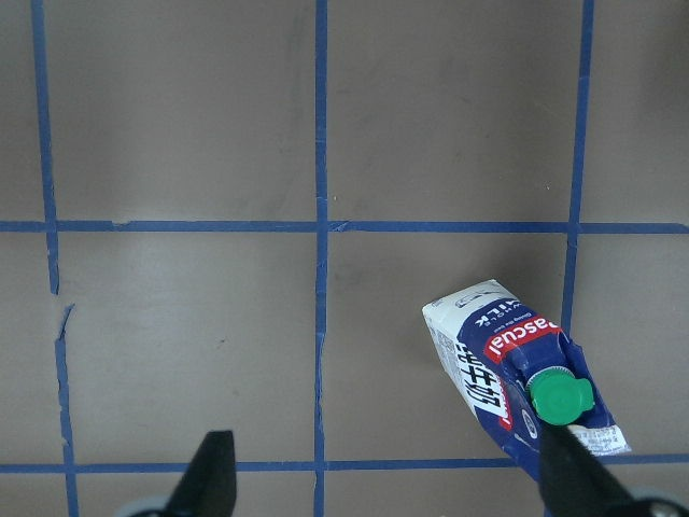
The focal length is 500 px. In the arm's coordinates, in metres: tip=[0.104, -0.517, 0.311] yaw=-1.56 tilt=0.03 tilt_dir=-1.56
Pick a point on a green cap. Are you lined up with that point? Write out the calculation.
Green cap: pixel (561, 397)
Spot straight below the gripper: (349, 289)
Offset right in the image ≈ 0.118 m
Offset up in the image ≈ -0.037 m
Image right, in the arm's axes = (cos(yaw), sin(yaw)) = (cos(-1.56), sin(-1.56)) = (0.011, -1.000)
Image up, in the arm's axes = (-sin(yaw), cos(yaw)) = (1.000, 0.011)
Move = offset right · image right + offset up · image up = 0.118 · (0.011, -1.000) + (-0.037) · (1.000, 0.011) = (-0.036, -0.118) m
Target = tip + move = (0.104, -0.517) + (-0.036, -0.118) = (0.068, -0.635) m
Length of the move = √((-0.036)² + (-0.118)²) = 0.123 m
Lined up (within 0.02 m)? 0.123 ≥ 0.02, so no
